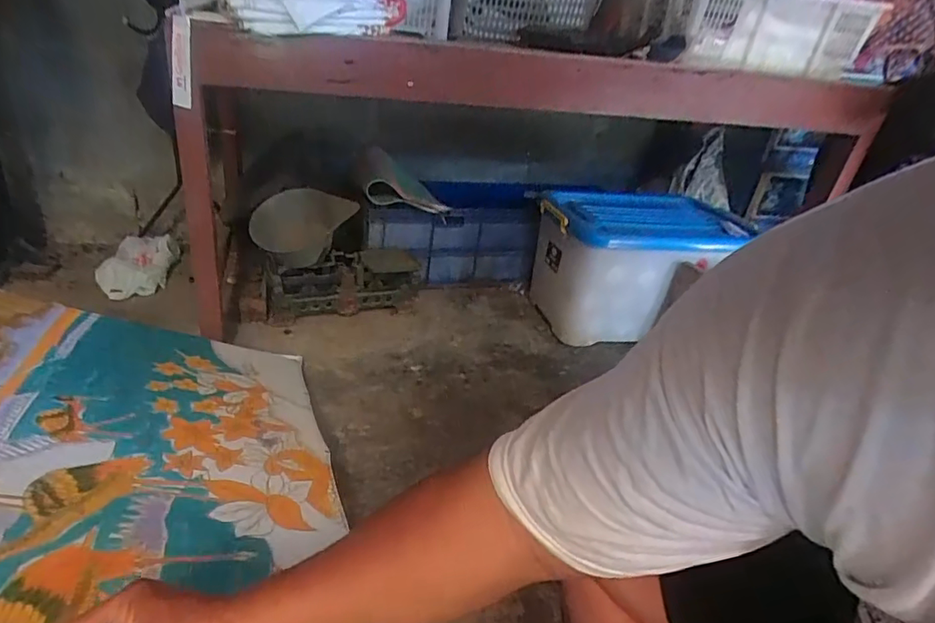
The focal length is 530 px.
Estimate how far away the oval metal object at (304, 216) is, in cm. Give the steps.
Opposite edges: (251, 239), (358, 203)
Real span: about 31.8 cm
Span in the image = sqrt((358 - 251)^2 + (239 - 203)^2) = 113 px
Depth = focal length * real span / span in the image = 530 * 31.8 / 113 = 149.2 cm
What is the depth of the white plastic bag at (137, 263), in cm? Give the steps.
Opposite edges: (97, 267), (172, 267)
Real span: about 24.3 cm
Span in the image = 172 - 97 = 75 px
Depth = focal length * real span / span in the image = 530 * 24.3 / 75 = 171.7 cm
